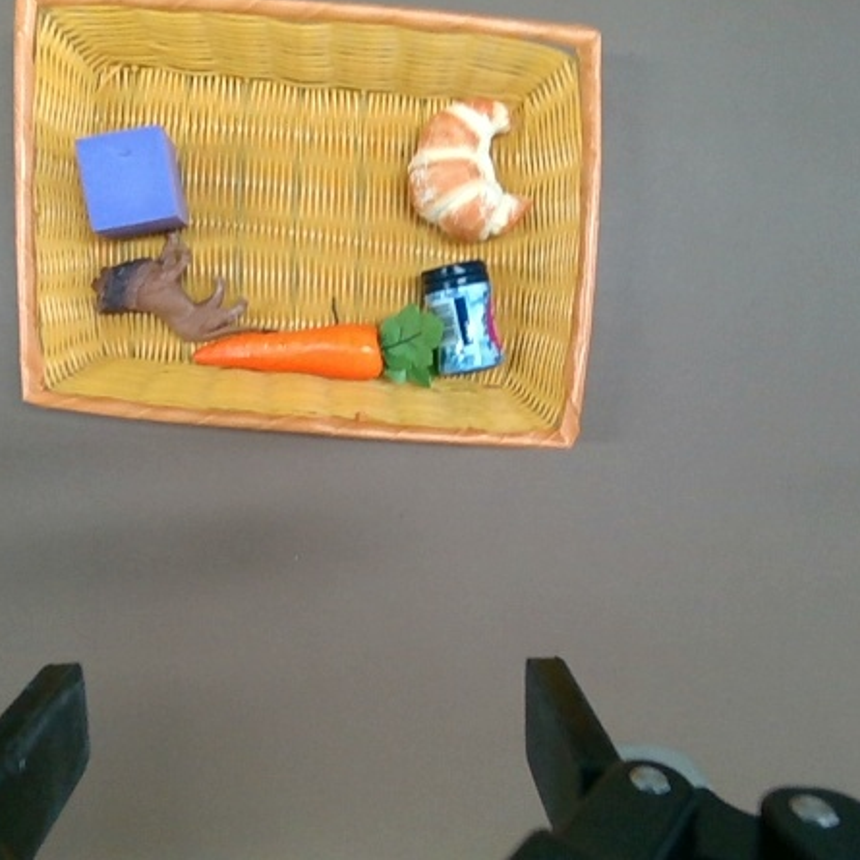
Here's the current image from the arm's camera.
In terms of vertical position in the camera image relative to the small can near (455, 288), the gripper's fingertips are further down.
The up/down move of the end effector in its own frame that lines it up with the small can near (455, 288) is 3.7 inches up.
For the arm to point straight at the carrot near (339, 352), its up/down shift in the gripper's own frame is 1.9 inches up.
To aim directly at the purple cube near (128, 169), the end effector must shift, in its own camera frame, up.
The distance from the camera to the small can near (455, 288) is 21.0 inches.
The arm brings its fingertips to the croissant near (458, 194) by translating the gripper 3.4 inches right, 6.3 inches up and 15.1 inches forward.
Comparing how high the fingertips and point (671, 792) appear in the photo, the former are higher.
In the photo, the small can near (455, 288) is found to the right of the gripper.
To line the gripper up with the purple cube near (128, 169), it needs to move 5.6 inches left.
